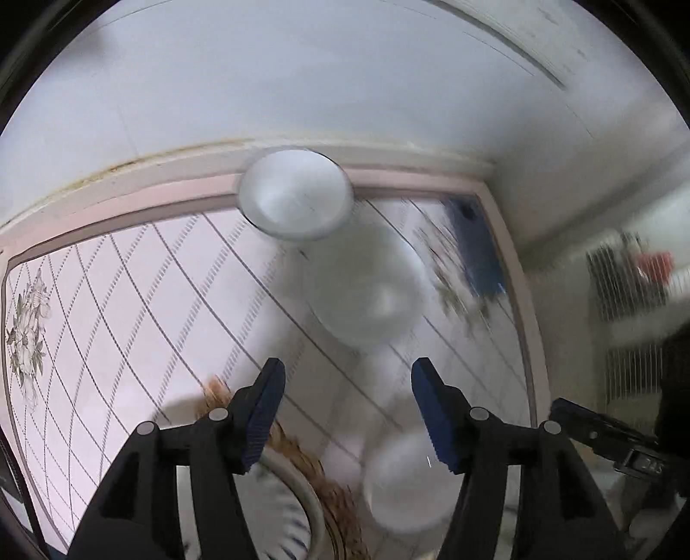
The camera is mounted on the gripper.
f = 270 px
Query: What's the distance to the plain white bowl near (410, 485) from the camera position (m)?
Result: about 0.250 m
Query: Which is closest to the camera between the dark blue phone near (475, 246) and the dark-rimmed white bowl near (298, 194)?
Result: the dark-rimmed white bowl
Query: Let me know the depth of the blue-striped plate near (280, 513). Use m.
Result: about 0.185 m
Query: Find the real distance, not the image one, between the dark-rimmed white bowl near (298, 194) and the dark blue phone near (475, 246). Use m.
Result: about 0.279 m
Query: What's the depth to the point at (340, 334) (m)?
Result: about 0.288 m
